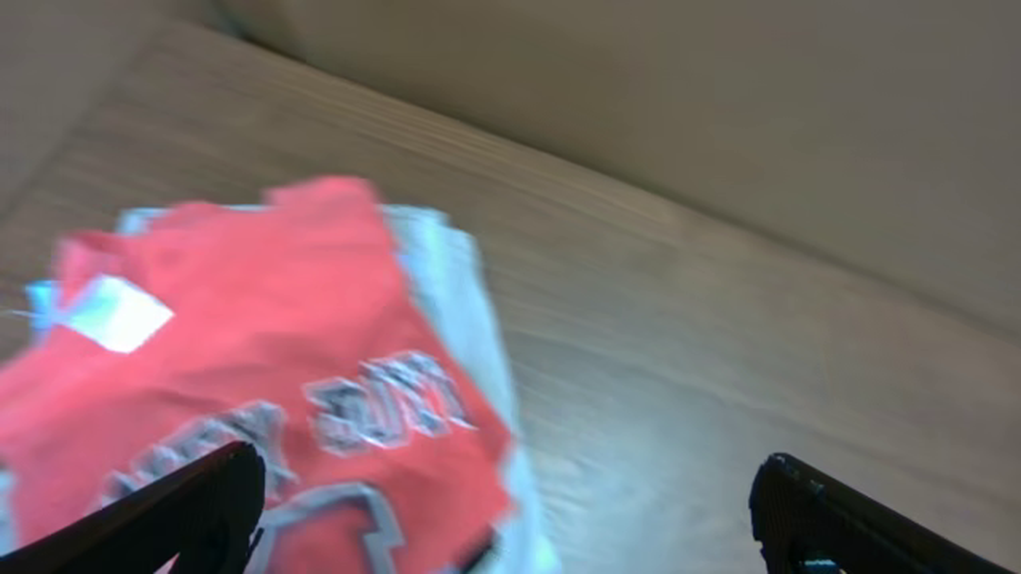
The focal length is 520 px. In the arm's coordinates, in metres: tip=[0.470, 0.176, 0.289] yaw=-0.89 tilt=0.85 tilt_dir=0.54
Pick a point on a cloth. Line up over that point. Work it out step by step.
Cloth: pixel (284, 365)
Spot straight below the gripper: (453, 485)
Offset right in the image: about -0.081 m
Offset up in the image: about 0.050 m
Image right, in the arm's axes = (cos(yaw), sin(yaw)) = (cos(-0.89), sin(-0.89)) = (0.629, -0.777)
Image up, in the arm's axes = (-sin(yaw), cos(yaw)) = (0.777, 0.629)
Move = offset right * image right + offset up * image up = -0.081 * (0.629, -0.777) + 0.050 * (0.777, 0.629) = (-0.012, 0.094) m
Target = tip + move = (0.470, 0.176) + (-0.012, 0.094) = (0.458, 0.270) m
Distance to move = sqrt((-0.012)^2 + 0.094^2) = 0.095 m
Lined up before moving (within 0.02 m)? 0.095 >= 0.02, so no
